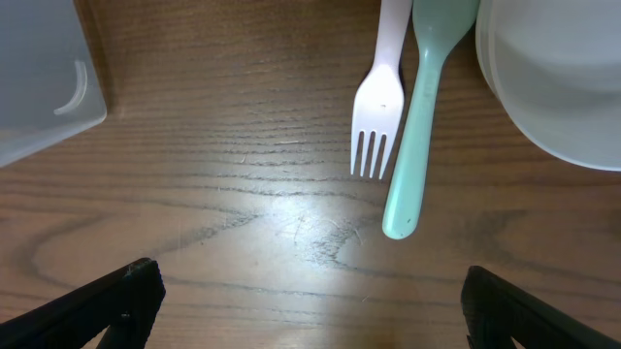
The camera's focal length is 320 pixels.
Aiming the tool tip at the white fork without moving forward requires 36 millimeters right and 37 millimeters up.
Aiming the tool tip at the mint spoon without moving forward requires 64 millimeters right and 77 millimeters up.
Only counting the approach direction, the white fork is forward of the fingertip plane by 92 millimeters.
